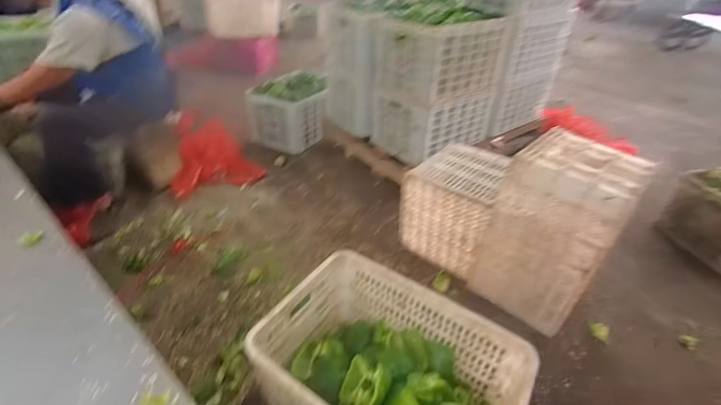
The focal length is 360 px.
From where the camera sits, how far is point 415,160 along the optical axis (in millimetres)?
1585

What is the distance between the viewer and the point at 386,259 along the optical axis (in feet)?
4.246

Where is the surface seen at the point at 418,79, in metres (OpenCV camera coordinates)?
(0.228, -0.486, 1.427)

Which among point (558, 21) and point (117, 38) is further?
point (558, 21)

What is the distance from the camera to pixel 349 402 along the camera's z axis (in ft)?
2.435

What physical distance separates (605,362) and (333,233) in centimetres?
95.5

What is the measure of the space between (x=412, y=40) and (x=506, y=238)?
0.842 meters

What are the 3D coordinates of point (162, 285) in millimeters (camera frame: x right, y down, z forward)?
(-639, 269, 1162)

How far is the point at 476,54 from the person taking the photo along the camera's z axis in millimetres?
1480

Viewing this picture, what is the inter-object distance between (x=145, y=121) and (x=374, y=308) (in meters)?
1.284

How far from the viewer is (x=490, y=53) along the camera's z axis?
151.9 cm

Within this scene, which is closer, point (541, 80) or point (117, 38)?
point (117, 38)

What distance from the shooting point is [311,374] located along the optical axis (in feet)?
2.828

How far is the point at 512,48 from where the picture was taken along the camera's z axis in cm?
161.6

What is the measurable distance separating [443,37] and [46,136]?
1436 mm

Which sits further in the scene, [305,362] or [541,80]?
[541,80]

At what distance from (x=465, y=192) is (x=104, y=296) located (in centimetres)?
93.5

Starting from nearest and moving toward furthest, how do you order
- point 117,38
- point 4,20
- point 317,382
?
point 317,382 → point 117,38 → point 4,20

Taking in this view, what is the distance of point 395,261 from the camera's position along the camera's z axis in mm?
1289

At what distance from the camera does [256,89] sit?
186.9cm

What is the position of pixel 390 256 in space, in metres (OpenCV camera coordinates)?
(0.109, 0.194, 1.298)

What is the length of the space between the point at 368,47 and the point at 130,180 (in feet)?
3.790

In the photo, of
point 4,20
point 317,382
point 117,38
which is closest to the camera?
point 317,382
